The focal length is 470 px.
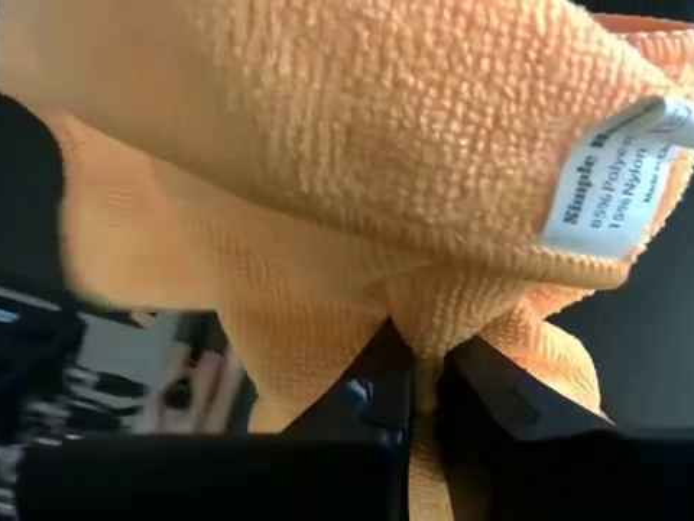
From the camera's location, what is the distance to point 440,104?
71mm

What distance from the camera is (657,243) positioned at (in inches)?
6.97

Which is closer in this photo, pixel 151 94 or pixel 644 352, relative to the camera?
pixel 151 94

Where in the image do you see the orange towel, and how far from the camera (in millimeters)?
(415, 340), 85 millimeters

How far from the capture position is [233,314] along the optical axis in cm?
10.3

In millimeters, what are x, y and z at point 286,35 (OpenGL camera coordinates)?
(-9, 34, -72)

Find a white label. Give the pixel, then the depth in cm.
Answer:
(632, 158), 7.3 cm

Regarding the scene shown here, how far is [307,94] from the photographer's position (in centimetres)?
7.3

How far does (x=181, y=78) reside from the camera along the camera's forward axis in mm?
77

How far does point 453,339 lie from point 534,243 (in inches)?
0.87

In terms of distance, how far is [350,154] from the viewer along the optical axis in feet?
0.246

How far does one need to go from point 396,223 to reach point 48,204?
0.139 m

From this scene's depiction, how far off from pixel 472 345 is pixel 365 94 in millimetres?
47

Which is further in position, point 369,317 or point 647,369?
point 647,369

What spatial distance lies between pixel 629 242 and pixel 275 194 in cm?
6.2

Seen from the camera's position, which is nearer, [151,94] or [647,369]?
[151,94]

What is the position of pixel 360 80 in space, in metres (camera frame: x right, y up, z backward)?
(0.002, 0.027, -0.072)

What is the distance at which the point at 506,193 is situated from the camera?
0.245ft

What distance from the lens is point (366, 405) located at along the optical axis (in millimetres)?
64
